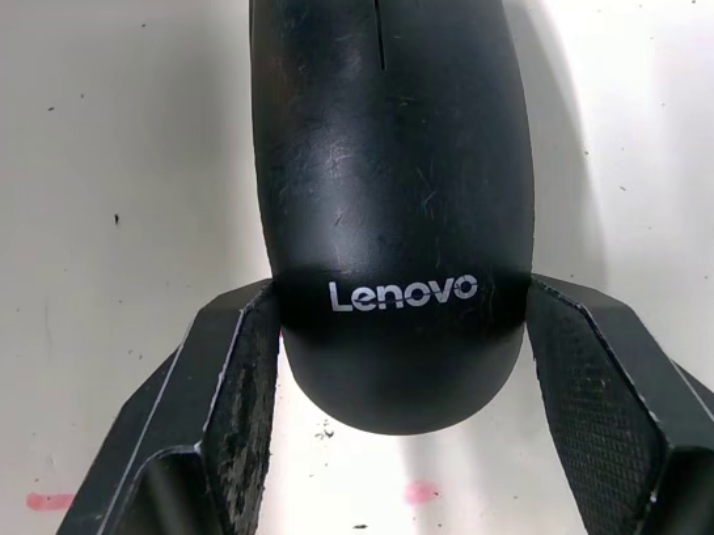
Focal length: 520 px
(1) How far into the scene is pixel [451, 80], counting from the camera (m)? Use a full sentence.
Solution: Measured from the camera, pixel [451, 80] is 0.092 meters away.
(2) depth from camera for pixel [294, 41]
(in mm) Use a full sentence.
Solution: Pixel [294, 41] has a depth from the camera of 94 millimeters.
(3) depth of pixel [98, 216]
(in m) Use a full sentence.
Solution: The distance between the lens and pixel [98, 216] is 0.123 meters.
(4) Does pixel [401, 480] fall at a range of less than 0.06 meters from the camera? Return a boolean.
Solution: False
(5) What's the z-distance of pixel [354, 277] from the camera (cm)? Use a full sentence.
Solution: From the viewpoint of this photo, pixel [354, 277] is 8.6 centimeters away.
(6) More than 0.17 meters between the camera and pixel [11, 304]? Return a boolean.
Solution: False
